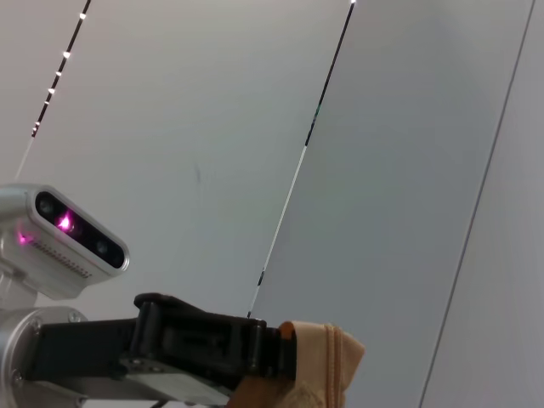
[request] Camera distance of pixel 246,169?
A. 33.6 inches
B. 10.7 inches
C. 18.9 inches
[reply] A
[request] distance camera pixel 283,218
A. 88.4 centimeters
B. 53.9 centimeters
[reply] A
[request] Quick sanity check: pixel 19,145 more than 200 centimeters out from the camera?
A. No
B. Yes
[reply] A
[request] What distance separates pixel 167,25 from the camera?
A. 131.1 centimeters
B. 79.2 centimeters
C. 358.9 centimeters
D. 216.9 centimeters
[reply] B
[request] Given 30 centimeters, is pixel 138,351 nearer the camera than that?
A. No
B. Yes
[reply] B
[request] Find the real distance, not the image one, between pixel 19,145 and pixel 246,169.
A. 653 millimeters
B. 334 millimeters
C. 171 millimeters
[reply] B
